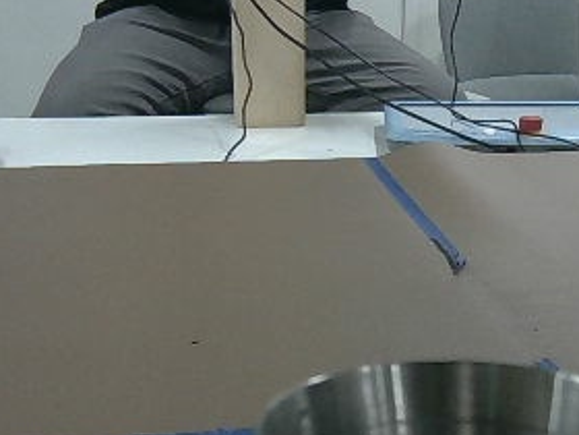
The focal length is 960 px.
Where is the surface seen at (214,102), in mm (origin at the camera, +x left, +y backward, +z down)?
(125, -1640, -192)

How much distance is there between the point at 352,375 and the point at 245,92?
45.33 inches

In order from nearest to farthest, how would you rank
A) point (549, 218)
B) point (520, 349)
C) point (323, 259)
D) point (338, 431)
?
point (338, 431)
point (520, 349)
point (323, 259)
point (549, 218)

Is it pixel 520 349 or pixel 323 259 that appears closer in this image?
pixel 520 349

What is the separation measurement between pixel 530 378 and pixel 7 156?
107.7 cm

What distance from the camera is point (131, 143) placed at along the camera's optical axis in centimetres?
125.0

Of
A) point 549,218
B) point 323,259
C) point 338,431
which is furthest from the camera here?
point 549,218

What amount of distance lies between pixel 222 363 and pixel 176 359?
2.0 centimetres

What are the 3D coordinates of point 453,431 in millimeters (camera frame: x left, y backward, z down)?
(-32, -186, 42)

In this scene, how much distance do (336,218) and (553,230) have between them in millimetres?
133

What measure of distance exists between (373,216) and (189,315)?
0.183 m

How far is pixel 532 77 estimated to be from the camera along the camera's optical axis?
254.0cm

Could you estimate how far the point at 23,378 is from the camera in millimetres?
397

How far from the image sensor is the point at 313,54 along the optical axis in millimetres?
1620

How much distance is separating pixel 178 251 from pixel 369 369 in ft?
1.170

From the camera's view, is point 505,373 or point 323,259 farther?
point 323,259

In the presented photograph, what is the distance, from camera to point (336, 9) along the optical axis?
1773mm

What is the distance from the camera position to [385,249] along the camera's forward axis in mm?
541

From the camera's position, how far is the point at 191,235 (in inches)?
22.37

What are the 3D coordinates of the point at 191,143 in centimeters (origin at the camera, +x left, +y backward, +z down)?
(12.4, -124.9, -9.3)

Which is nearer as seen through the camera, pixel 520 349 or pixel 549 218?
pixel 520 349

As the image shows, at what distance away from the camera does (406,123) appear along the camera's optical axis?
123.2cm

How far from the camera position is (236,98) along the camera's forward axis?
1.338 meters
